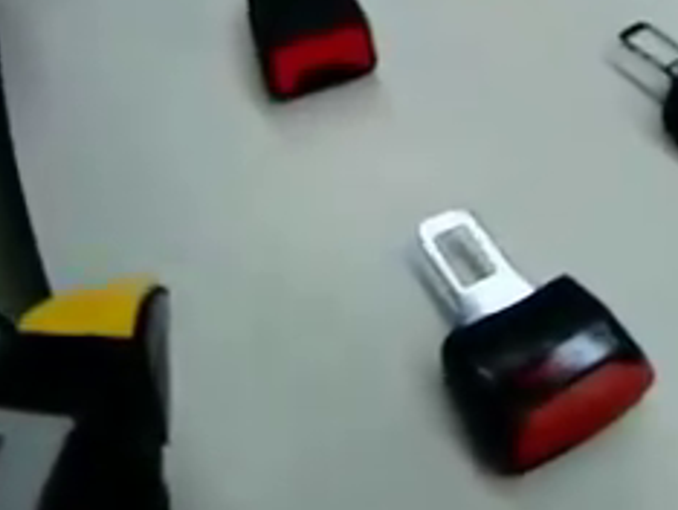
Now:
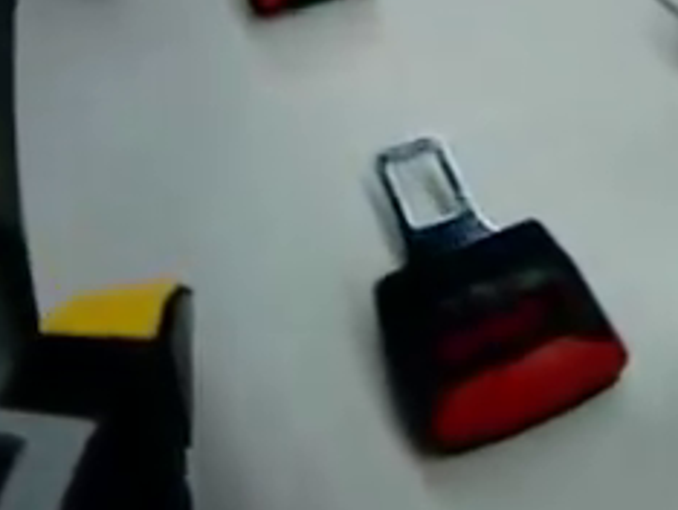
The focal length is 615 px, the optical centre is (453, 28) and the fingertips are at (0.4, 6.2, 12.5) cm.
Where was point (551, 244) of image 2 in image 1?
[584, 292]
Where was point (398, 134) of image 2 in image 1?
[430, 208]
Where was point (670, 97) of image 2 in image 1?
[648, 164]
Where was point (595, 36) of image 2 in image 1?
[581, 114]
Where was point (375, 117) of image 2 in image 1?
[400, 192]
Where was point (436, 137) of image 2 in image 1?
[465, 209]
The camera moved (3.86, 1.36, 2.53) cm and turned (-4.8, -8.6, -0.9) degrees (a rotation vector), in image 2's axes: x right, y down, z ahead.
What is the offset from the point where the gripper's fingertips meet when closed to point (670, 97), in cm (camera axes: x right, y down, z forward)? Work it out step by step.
Match in image 1: (648, 164)
Lens distortion: small
With the camera's turn undone = (648, 164) rotated by (4.8, 8.6, 0.9) degrees = (750, 121)
Disparity in x = 750 - 670 = 80 px
Pixels from centre = 750 - 453 = 297 px
Depth = (focal length * move right - pixels from centre * move ahead) / disparity = (615 * 3.86 - 297 * 2.53) / 80 = (2373.9 - 751.41) / 80 = 1622.49 / 80 = 20.3 cm
Right of the camera ≈ 7.5 cm
Down from the camera ≈ 2.4 cm
Offset = (right, down, depth) - fingertips = (7.5, 2.4, 20.3) - (0.4, 6.2, 12.5) = (7.1, -3.8, 7.8) cm
Between the fingers? no
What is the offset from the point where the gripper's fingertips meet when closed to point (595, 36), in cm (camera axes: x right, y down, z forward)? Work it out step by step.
Match in image 1: (581, 114)
Lens distortion: small
With the camera's turn undone = (581, 114) rotated by (4.8, 8.6, 0.9) degrees = (679, 67)
Disparity in x = 679 - 595 = 84 px
Pixels from centre = 679 - 453 = 226 px
Depth = (focal length * move right - pixels from centre * move ahead) / disparity = (615 * 3.86 - 226 * 2.53) / 84 = (2373.9 - 571.78) / 84 = 1802.12 / 84 = 21.5 cm
Right of the camera = (x - centre x) * depth / focal length = (595 - 453) * 21.5 / 615 = 5.0 cm
Down from the camera = (y - centre y) * depth / focal length = (36 - 28) * 21.5 / 615 = 0.3 cm
Offset = (right, down, depth) - fingertips = (5.0, 0.3, 21.5) - (0.4, 6.2, 12.5) = (4.6, -5.9, 9.0) cm
Between the fingers? no
